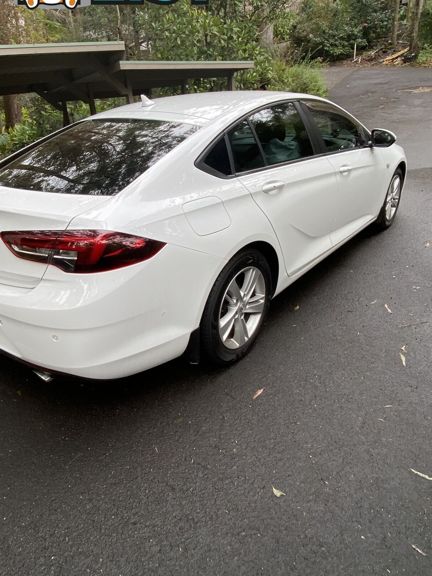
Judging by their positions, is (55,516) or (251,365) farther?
(251,365)

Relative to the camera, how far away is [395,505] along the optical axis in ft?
6.68

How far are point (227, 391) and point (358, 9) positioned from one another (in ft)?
79.5

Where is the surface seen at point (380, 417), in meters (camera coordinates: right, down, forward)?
(0.85, 0.66, 2.49)

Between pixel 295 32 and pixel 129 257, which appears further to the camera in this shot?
pixel 295 32

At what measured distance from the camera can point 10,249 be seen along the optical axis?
2.10 m

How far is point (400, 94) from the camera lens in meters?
13.8

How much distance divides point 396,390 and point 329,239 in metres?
1.40

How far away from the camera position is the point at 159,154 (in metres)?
2.45

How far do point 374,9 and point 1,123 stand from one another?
17931mm

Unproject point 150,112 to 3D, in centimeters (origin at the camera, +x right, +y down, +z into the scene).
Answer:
(-44, -118, 298)

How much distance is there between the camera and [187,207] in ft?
7.70

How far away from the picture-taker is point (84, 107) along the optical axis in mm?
11817

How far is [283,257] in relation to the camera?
10.2ft

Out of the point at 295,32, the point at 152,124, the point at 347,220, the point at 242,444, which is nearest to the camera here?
the point at 242,444

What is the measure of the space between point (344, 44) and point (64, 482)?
23636mm

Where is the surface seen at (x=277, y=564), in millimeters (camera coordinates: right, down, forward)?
(228, 1033, 1814)

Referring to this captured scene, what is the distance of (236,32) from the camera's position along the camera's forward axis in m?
10.2

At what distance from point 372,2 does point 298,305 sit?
2314cm

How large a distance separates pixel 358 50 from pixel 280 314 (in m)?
22.1

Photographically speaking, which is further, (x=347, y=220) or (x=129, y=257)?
(x=347, y=220)

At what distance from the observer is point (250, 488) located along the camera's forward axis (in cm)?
211

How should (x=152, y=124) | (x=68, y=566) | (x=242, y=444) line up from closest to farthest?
(x=68, y=566)
(x=242, y=444)
(x=152, y=124)
